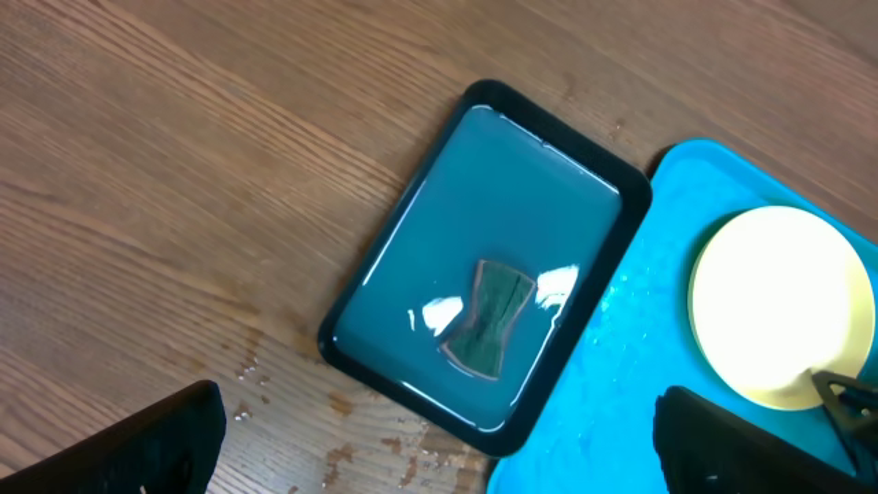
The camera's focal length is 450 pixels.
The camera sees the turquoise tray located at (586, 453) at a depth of 39.3 centimetres.
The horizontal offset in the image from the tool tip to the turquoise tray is 12.9 centimetres right.
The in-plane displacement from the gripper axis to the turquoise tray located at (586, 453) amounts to 12.9 centimetres right and 26.5 centimetres down.
